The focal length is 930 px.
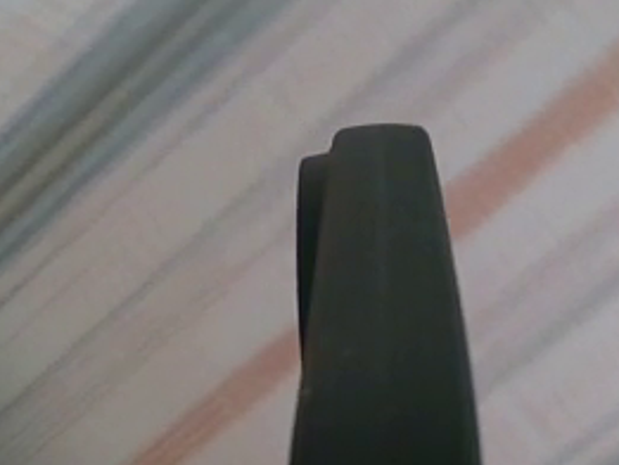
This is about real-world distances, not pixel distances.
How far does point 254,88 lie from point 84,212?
17.8 centimetres

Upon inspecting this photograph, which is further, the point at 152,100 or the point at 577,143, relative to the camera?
the point at 152,100

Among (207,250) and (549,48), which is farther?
(207,250)

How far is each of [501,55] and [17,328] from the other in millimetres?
458

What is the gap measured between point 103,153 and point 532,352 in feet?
1.26

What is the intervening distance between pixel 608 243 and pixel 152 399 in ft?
1.25

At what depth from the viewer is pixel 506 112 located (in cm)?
70.2

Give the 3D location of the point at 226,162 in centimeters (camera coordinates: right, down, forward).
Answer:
(-6.5, -5.4, 76.2)

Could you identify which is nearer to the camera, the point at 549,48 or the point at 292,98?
the point at 549,48

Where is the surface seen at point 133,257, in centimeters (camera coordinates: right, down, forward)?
(-14.4, 2.2, 77.7)

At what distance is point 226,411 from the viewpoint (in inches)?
29.20

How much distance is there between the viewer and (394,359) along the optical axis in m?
0.07

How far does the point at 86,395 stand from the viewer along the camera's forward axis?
0.78 metres

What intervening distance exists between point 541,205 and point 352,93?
0.17m

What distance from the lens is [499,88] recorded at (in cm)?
70.5

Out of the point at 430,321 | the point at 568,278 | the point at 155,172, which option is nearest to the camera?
the point at 430,321

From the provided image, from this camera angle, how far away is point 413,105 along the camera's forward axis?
722 mm

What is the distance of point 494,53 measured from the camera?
2.327ft

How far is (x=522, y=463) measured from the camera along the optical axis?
672 mm

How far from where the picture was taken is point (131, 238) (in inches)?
30.69

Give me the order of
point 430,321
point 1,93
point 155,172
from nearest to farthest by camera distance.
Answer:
point 430,321, point 1,93, point 155,172

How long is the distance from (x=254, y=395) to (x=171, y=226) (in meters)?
0.15

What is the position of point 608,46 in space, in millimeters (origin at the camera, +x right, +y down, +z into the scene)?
(220, -135, 686)
